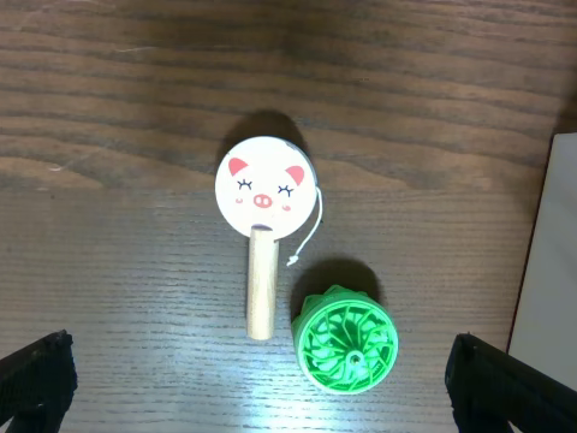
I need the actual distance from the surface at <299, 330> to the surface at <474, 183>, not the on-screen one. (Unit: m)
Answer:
Somewhere around 0.122 m.
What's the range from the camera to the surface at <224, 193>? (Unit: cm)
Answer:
I'd say 19.2 cm.
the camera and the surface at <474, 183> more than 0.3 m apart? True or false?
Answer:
false
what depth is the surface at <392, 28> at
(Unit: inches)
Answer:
That's 8.0 in.
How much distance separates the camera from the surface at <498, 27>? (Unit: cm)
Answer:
Around 20.8 cm.
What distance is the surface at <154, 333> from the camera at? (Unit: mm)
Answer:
That's 210 mm.
